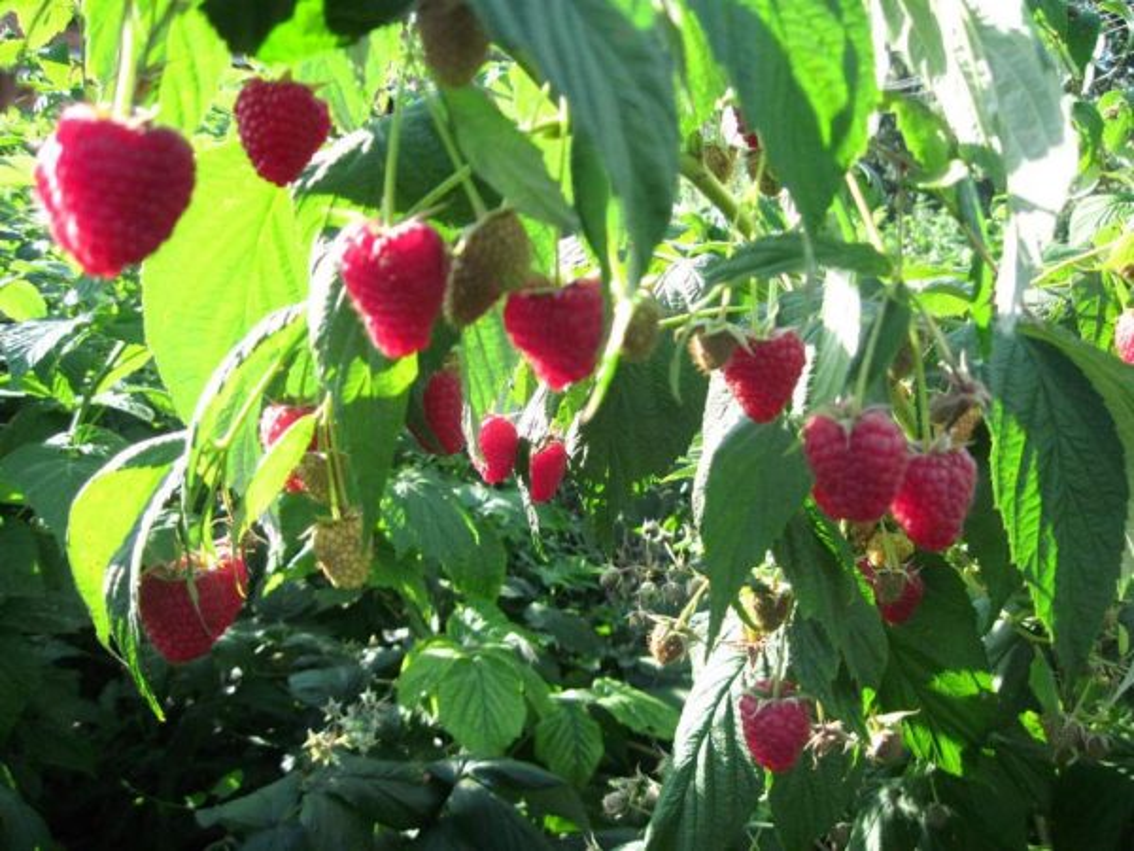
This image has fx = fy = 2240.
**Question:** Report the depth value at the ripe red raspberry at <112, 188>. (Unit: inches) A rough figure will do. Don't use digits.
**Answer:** thirteen inches

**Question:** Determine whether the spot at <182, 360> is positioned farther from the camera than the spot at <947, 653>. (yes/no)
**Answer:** no

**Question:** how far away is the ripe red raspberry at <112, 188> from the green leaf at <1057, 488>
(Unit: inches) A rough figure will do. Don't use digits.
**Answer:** nine inches

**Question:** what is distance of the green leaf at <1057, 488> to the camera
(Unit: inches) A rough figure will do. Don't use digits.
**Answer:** eighteen inches

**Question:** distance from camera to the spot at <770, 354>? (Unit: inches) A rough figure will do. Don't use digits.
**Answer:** seventeen inches

